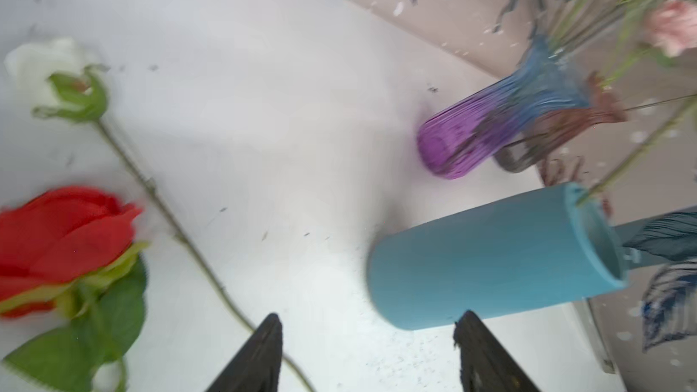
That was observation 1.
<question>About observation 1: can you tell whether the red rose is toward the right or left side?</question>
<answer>left</answer>
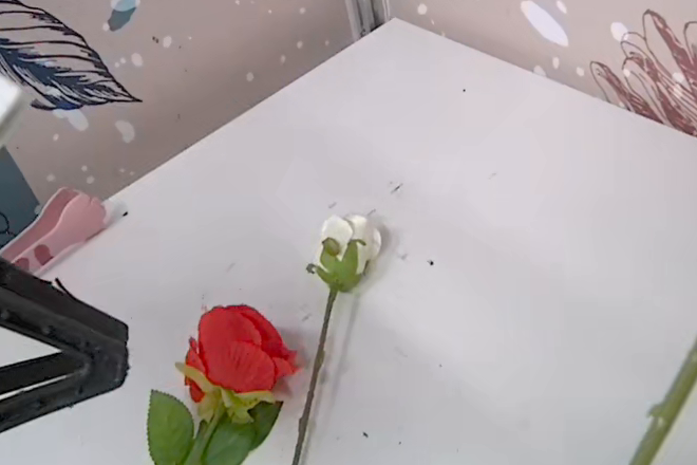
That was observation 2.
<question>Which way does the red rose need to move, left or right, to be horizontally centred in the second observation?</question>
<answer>right</answer>
